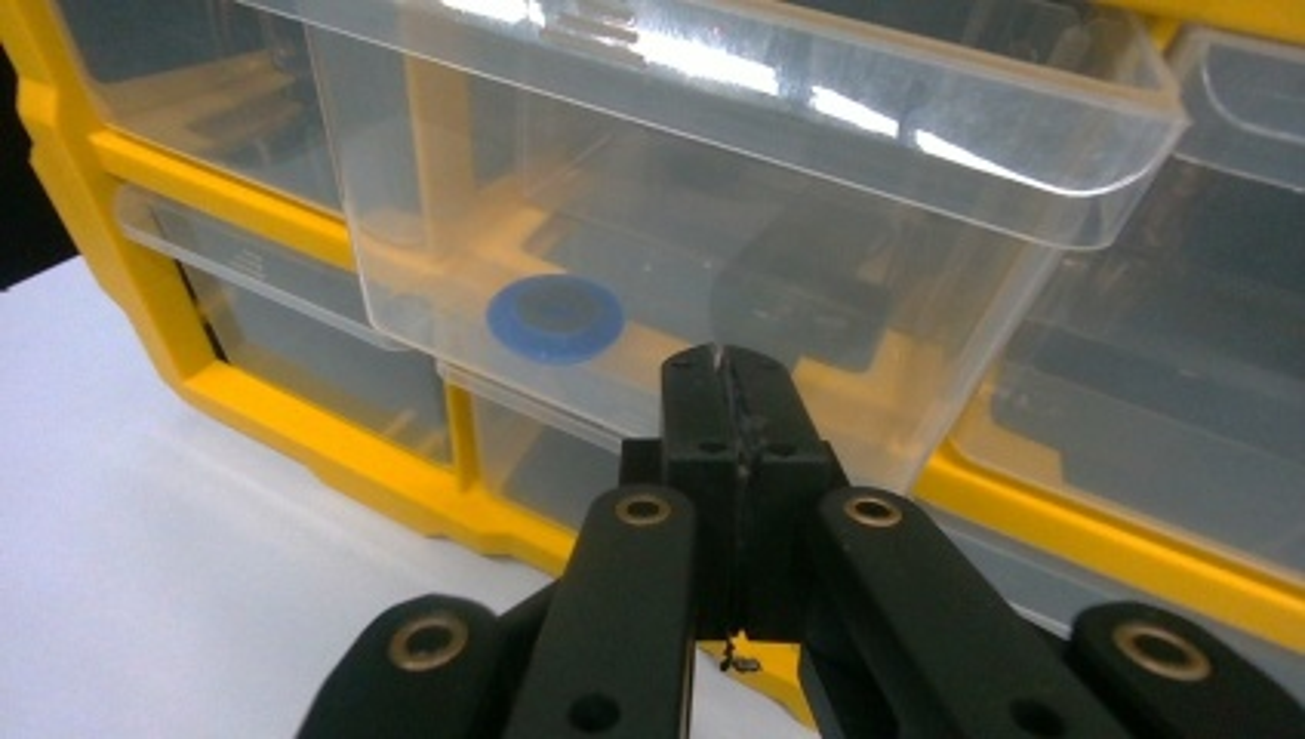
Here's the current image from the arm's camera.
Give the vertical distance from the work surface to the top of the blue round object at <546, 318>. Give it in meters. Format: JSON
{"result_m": 0.129}

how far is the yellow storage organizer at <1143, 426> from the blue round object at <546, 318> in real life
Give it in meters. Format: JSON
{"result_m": 0.121}

